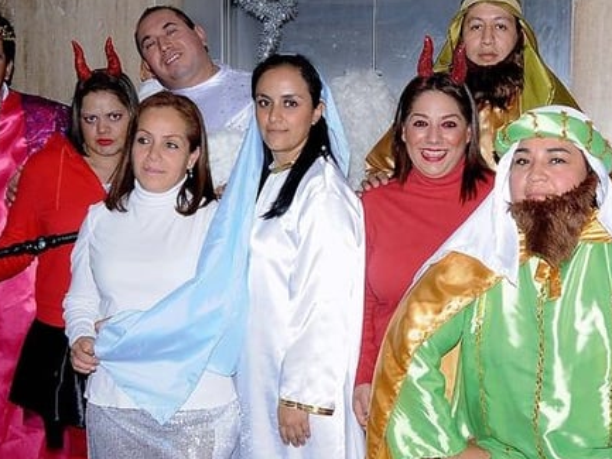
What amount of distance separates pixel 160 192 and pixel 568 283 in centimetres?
138

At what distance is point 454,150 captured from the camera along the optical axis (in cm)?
290

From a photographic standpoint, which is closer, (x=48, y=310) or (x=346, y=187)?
(x=346, y=187)

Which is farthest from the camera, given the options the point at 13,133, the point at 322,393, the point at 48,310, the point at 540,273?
the point at 13,133

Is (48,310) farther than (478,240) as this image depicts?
Yes

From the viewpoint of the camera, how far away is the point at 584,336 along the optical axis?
219cm

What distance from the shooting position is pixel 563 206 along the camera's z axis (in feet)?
7.30

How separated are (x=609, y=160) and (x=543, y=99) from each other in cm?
118

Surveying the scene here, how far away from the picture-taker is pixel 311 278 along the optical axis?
2.84 m

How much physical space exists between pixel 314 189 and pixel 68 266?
1158mm

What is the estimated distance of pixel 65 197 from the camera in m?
3.57

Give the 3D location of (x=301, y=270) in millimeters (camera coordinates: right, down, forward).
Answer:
(-12, 134, 2868)

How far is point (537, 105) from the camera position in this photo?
3.52 m

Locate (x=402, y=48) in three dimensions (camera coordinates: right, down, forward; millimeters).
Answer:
(603, -1125, 5518)

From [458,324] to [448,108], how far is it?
854mm

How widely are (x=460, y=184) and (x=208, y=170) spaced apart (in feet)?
2.77

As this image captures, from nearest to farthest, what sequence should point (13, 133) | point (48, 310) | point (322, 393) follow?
point (322, 393) < point (48, 310) < point (13, 133)

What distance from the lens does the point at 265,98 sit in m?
2.98

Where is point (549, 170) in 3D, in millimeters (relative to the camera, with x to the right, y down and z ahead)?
(638, -158, 2263)

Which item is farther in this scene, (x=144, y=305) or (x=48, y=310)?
(x=48, y=310)

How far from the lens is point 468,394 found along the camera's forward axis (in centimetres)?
237

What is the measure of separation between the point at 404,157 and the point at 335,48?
2832 millimetres

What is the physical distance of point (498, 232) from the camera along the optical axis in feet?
7.65
